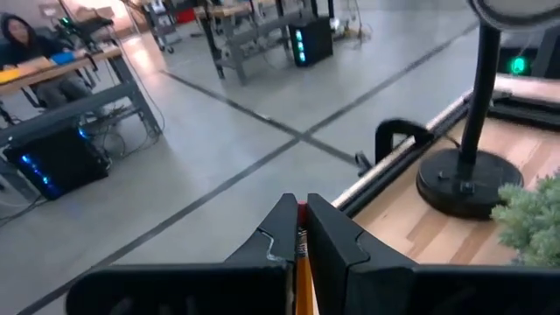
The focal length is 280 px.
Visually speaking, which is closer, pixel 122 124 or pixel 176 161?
pixel 176 161

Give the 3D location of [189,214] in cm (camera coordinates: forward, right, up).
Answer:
(177.2, -57.9, -34.2)

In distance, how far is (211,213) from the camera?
1745mm

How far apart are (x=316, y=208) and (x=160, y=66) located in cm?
532.5

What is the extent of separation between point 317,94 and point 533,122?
2384 millimetres

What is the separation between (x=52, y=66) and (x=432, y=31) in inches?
155.89

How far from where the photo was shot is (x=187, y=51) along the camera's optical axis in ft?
16.95

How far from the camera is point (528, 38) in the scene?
60.35 inches

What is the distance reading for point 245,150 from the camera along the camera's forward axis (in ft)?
7.34

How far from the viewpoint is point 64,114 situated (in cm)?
220.4

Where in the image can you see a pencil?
(301, 262)

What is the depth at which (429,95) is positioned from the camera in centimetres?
231.1

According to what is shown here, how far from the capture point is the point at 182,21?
5191 millimetres

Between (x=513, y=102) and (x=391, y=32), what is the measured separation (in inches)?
148.74

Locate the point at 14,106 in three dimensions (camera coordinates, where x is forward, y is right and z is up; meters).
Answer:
(2.389, -2.279, 0.460)

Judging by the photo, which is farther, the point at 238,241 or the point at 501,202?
the point at 238,241

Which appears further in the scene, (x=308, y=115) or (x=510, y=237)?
(x=308, y=115)

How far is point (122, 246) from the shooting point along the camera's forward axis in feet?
5.43
